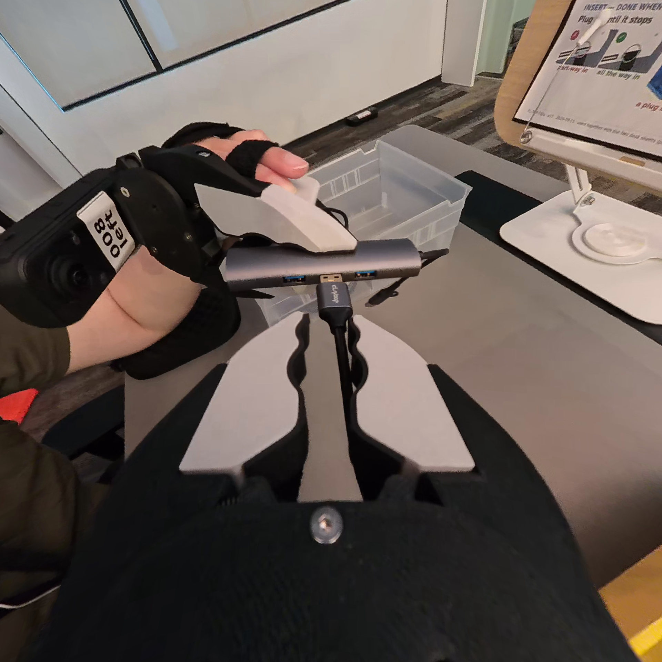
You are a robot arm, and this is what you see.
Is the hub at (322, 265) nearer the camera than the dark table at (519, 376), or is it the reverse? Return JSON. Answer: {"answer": "hub"}
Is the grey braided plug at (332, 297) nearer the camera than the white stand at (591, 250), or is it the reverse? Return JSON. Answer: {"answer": "grey braided plug"}
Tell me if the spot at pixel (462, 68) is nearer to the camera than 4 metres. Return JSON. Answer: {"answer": true}
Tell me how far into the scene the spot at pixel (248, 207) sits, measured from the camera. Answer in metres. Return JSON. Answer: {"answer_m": 0.149}
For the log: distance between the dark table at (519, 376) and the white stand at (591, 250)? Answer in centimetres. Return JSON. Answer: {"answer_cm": 21.1}
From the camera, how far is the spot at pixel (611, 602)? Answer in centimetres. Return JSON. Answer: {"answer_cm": 16.9}
